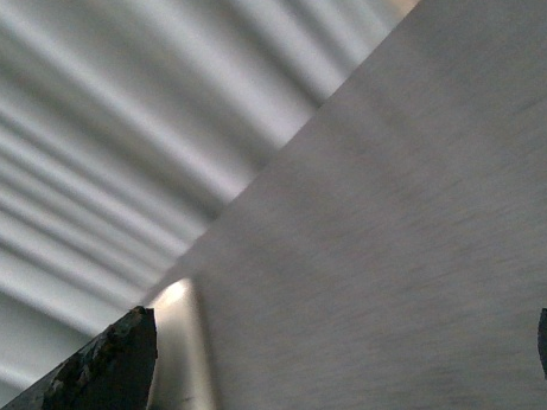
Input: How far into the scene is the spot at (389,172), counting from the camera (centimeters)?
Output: Roughly 36.2cm.
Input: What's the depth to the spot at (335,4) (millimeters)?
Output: Around 483mm.
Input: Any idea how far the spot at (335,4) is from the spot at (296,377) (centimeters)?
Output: My estimate is 36.5cm.
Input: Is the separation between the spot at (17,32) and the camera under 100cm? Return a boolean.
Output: true
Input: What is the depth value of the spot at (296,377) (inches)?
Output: Around 12.7in.
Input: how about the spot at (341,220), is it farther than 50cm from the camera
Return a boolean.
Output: false
